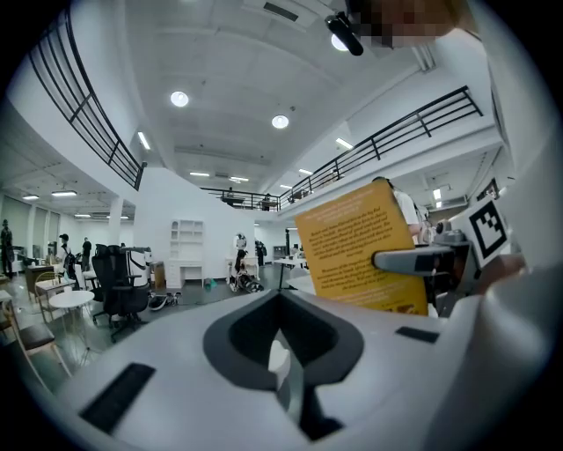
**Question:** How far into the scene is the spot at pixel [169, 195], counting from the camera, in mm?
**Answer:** The depth of the spot at pixel [169, 195] is 3294 mm.

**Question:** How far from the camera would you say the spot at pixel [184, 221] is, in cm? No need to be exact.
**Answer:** The range from the camera to the spot at pixel [184, 221] is 339 cm.

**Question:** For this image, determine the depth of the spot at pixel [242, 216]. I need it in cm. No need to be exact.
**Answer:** The camera is separated from the spot at pixel [242, 216] by 449 cm.

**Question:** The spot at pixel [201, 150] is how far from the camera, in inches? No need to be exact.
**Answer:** Relative to the camera, the spot at pixel [201, 150] sits at a depth of 221 in.

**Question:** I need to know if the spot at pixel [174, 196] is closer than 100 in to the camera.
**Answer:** Nope.

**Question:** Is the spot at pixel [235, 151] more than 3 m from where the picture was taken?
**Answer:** Yep.

